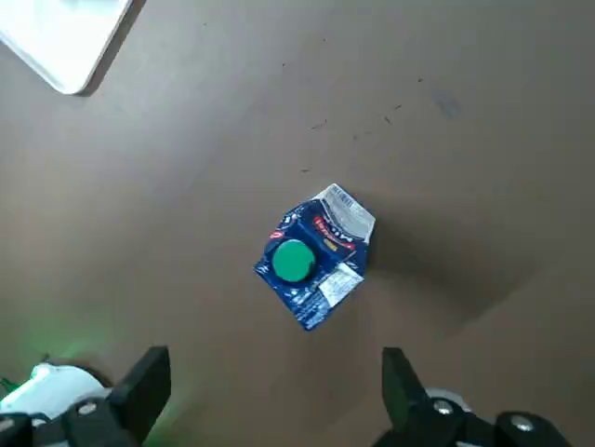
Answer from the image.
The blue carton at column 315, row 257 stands 197 mm high.
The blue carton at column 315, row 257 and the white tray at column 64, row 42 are 479 mm apart.
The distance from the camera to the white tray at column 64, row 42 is 490 mm.
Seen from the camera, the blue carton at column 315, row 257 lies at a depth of 288 mm.
